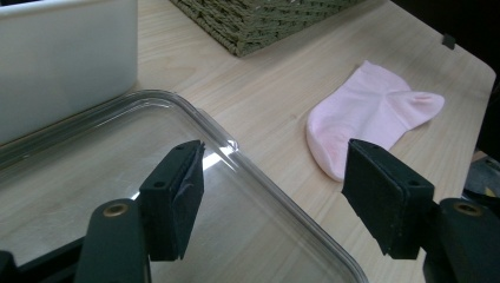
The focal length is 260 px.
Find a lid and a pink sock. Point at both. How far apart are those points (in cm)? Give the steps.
Lid: pixel (80, 165), depth: about 14.6 cm
Pink sock: pixel (374, 109), depth: about 25.9 cm
Gap across the image: about 22.8 cm
Depth gap = 25.9 - 14.6 = 11.3 cm
Total distance = sqrt(gap across the image^2 + depth gap^2) = sqrt(22.8^2 + 11.3^2) = 25.4 cm
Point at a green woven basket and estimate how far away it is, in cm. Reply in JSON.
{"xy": [247, 24], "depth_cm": 21.3}
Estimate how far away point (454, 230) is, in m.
0.06
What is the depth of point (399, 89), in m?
0.28
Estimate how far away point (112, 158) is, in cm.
15.3
